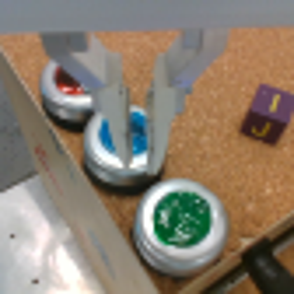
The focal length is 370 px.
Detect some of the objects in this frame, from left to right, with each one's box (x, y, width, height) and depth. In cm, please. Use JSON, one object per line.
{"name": "blue lid metal tin", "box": [84, 105, 74, 84], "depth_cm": 27.7}
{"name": "green lid metal tin", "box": [133, 178, 95, 98], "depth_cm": 25.1}
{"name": "purple letter cube", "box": [242, 84, 52, 60], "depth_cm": 31.7}

